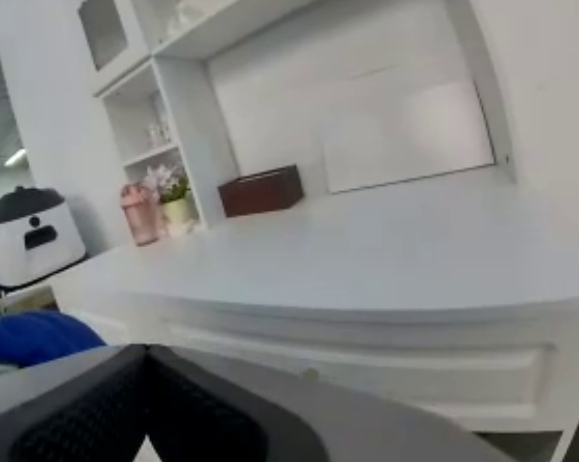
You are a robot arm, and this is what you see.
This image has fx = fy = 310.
The spot at (131, 253) is it farther from camera than the spot at (328, 291)? (yes/no)

Yes.

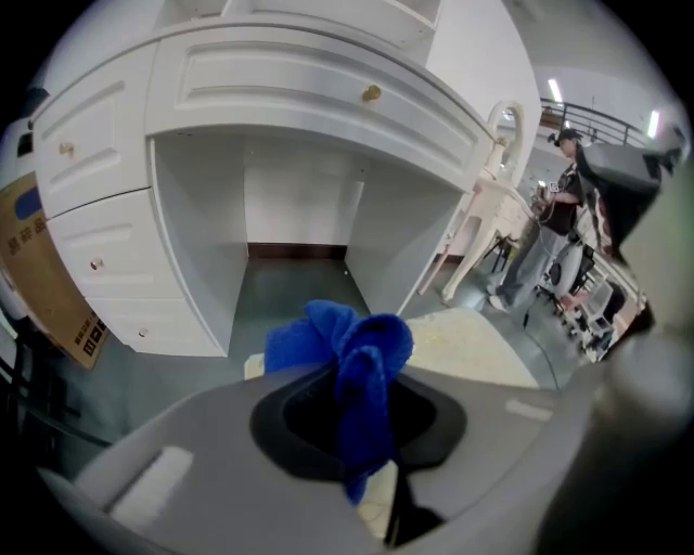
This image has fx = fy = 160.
The spot at (463, 152) is it farther from camera than the spot at (458, 206)? (yes/no)

No.

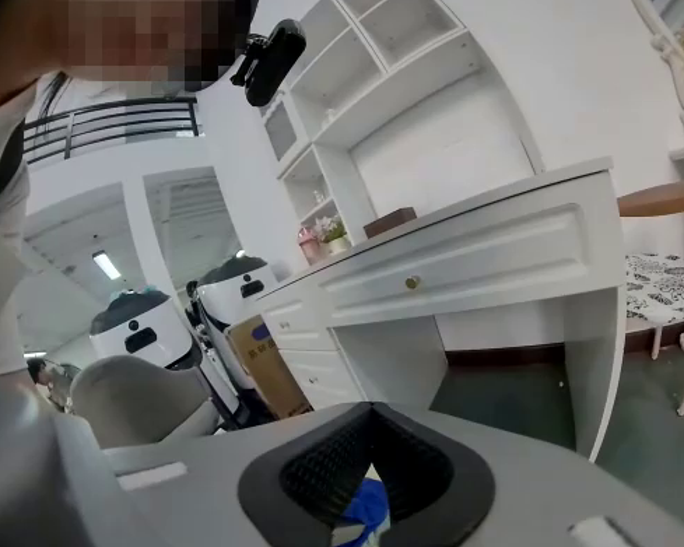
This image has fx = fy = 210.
The spot at (525, 217) is it farther from camera than the spot at (438, 146)? (yes/no)

No.

